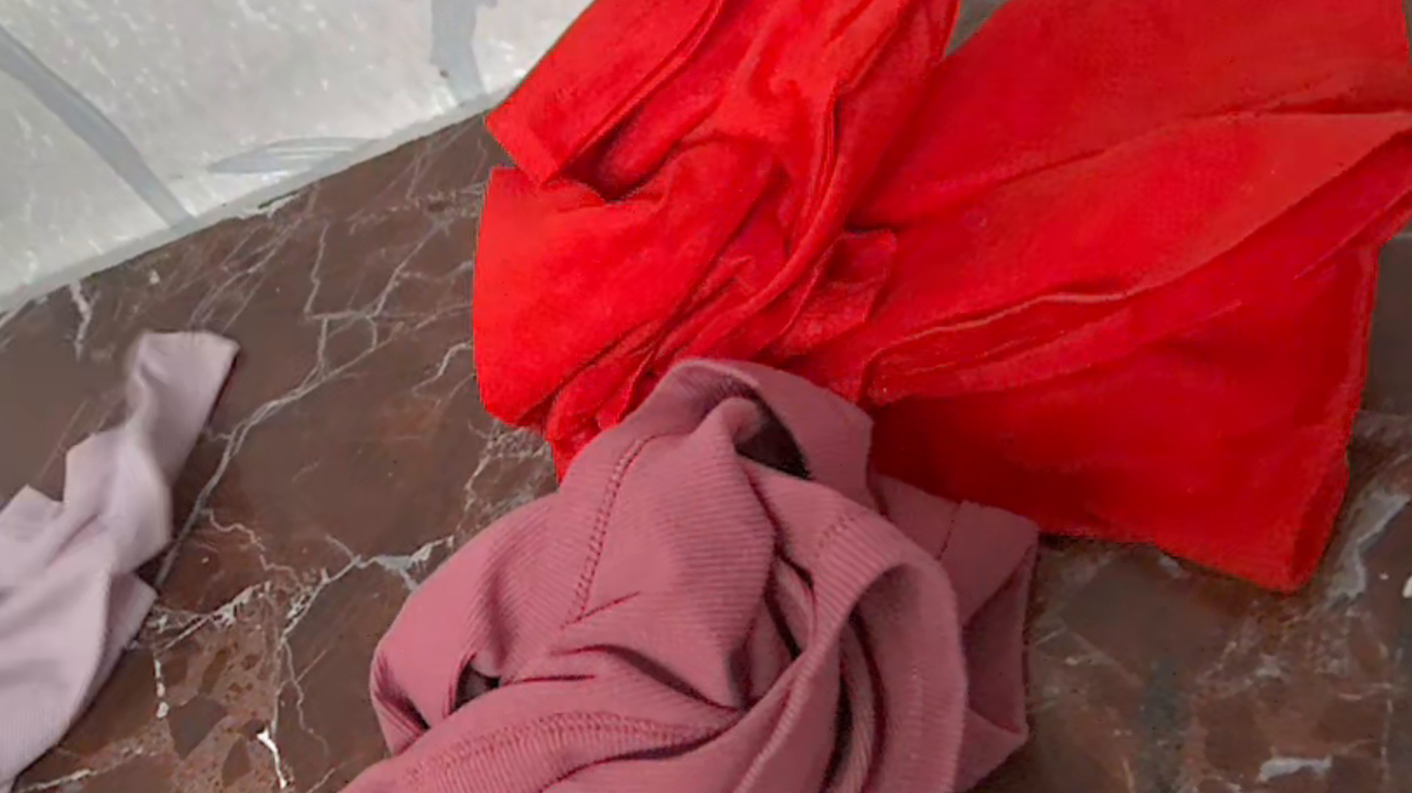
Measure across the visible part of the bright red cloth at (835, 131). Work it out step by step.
Actual size: about 22.2 cm
Opposite edges: (528, 80), (1399, 226)
Size in pixels = sqrt((1399 - 528)^2 + (226 - 80)^2) = 883 px
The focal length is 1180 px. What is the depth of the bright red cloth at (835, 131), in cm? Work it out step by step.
Depth = focal length * actual size / size in pixels = 1180 * 22.2 / 883 = 29.7 cm
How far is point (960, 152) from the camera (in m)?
0.337
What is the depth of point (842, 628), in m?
0.242
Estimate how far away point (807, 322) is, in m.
0.331
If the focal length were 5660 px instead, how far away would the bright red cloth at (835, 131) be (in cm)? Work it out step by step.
Depth = focal length * actual size / size in pixels = 5660 * 22.2 / 883 = 142.3 cm
